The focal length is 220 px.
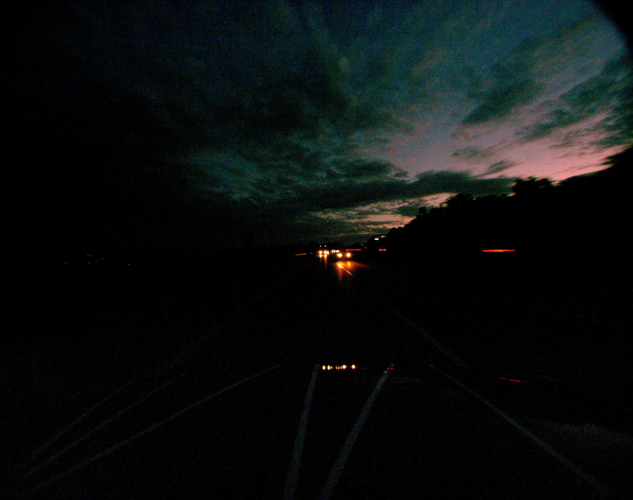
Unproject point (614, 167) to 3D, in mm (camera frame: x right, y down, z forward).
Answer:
(35001, -10071, 26228)

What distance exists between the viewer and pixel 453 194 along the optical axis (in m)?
62.0

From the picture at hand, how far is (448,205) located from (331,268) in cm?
5604

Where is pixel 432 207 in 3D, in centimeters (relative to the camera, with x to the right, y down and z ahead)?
(4010, -1554, 7762)

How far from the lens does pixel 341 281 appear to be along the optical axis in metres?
11.5

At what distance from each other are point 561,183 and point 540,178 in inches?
292

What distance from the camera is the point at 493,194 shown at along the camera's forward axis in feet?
175

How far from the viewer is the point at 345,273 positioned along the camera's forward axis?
596 inches

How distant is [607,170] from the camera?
90.4 ft

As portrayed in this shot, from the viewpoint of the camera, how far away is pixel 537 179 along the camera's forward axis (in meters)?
40.4

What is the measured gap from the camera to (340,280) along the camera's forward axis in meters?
11.9

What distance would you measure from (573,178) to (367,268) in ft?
164

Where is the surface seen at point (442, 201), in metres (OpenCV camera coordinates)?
(36.39, -14.76, 64.70)

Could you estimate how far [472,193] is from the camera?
195 ft

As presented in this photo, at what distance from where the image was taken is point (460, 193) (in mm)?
61974
